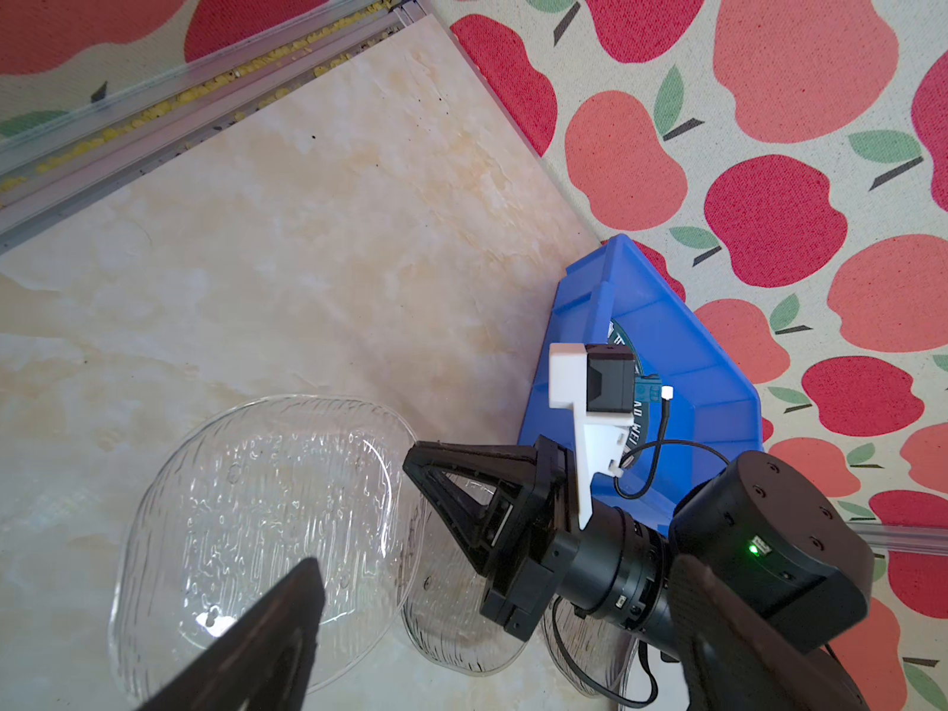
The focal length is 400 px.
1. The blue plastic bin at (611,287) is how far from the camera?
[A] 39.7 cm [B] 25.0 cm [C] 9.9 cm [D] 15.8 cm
[A]
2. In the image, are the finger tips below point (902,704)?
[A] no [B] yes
[A]
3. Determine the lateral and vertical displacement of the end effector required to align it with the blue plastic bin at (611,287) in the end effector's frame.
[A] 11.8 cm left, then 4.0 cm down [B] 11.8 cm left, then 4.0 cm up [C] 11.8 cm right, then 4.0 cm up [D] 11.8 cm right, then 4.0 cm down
[D]
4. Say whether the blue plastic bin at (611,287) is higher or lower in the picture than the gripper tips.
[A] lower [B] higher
[B]
